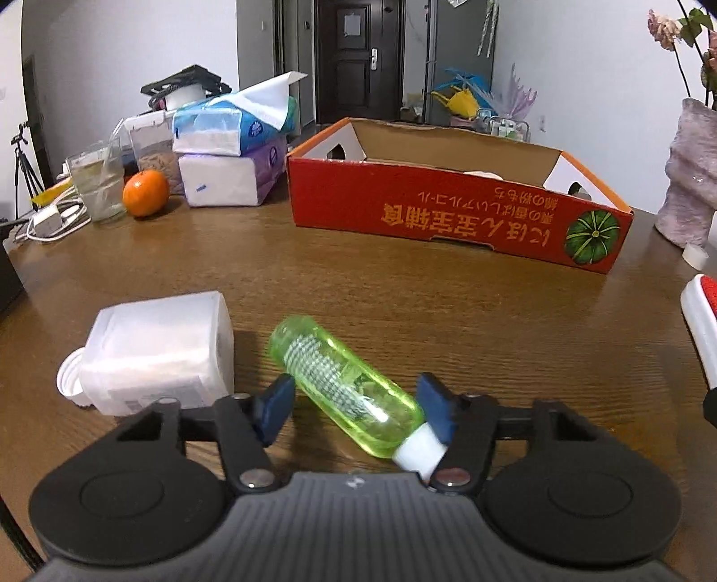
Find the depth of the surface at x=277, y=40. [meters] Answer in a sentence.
The surface at x=277, y=40 appears at a camera distance of 2.642 m.
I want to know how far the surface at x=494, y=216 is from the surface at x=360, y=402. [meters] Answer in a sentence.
The real-world distance between the surface at x=494, y=216 and the surface at x=360, y=402 is approximately 0.209 m.
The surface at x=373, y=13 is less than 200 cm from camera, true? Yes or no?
no
